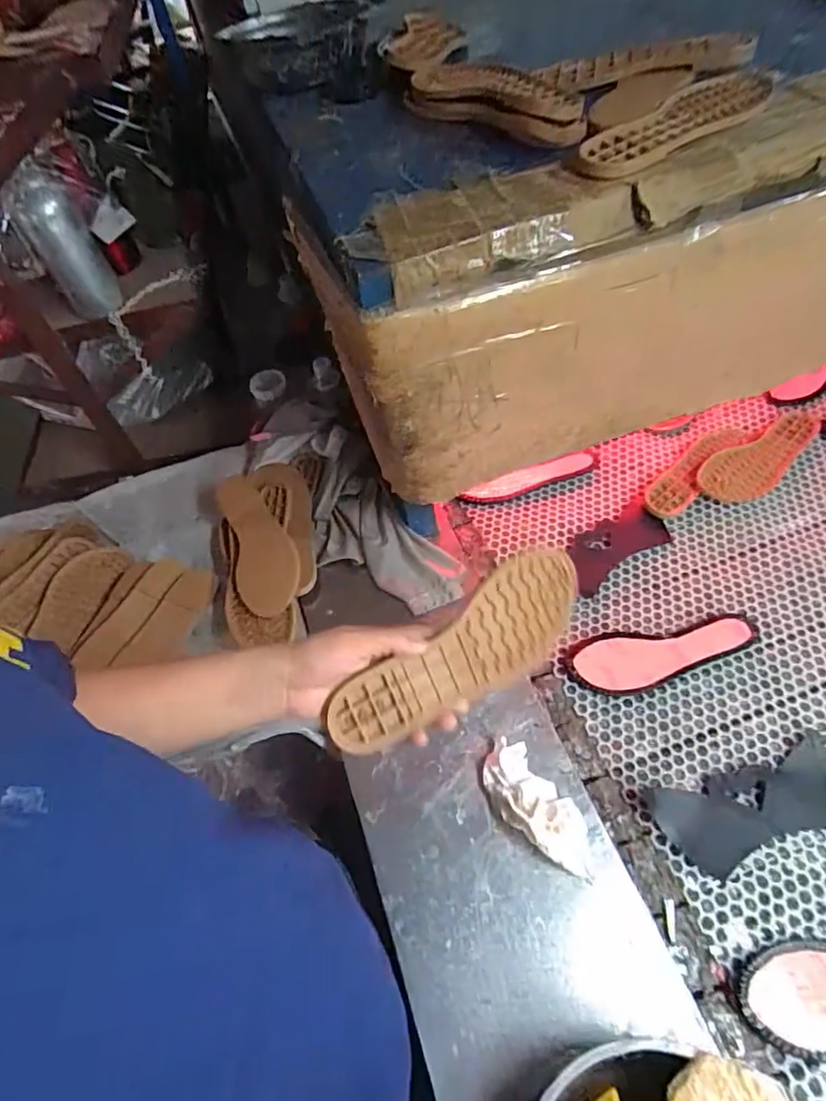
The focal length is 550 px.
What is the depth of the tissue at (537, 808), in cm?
56.6
